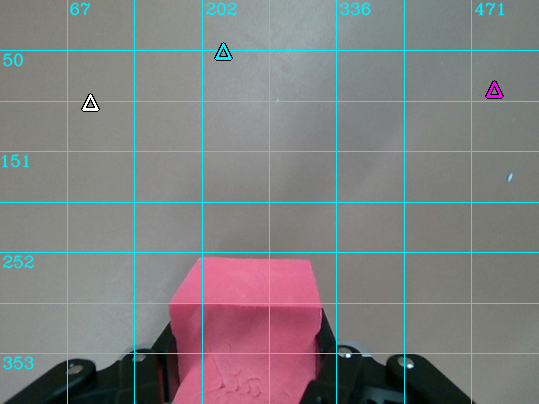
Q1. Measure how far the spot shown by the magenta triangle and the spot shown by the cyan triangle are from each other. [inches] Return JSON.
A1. {"answer_in": 10.2}

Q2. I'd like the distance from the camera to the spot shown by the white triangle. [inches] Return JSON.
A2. {"answer_in": 11.7}

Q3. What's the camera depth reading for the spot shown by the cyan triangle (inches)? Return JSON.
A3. {"answer_in": 11.6}

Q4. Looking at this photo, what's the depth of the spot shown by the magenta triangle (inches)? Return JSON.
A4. {"answer_in": 12.2}

